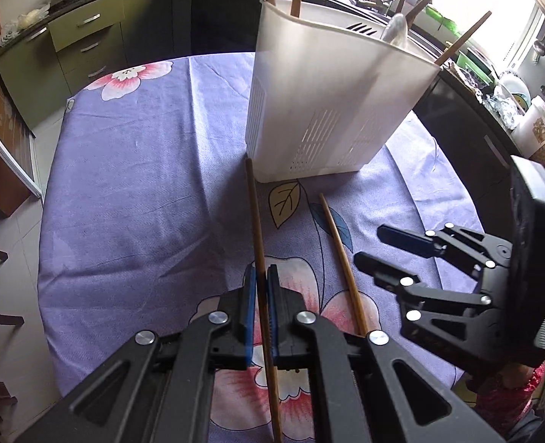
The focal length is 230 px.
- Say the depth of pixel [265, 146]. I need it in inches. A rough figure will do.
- 7 in.
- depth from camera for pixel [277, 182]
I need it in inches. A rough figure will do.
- 9 in.
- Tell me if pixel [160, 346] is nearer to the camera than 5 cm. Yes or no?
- No.
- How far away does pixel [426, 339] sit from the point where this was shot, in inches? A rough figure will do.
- 4 in.
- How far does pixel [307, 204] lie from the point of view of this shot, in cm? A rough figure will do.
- 22 cm.
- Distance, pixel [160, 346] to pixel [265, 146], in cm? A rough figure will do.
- 15 cm.
